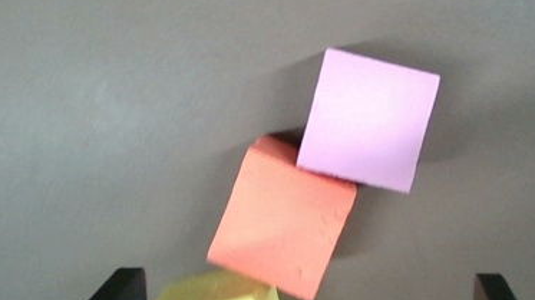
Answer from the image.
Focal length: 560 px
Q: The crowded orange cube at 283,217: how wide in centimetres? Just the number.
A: 5.9
